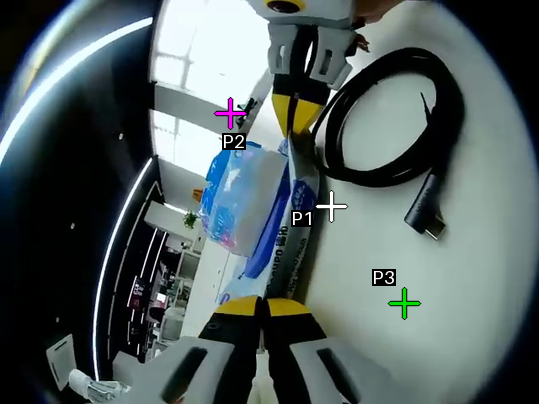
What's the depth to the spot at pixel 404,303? 5.0 cm
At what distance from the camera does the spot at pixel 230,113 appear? 256.8 cm
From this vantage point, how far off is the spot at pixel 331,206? 12.1 cm
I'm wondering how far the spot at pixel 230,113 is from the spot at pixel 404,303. 309.6 cm
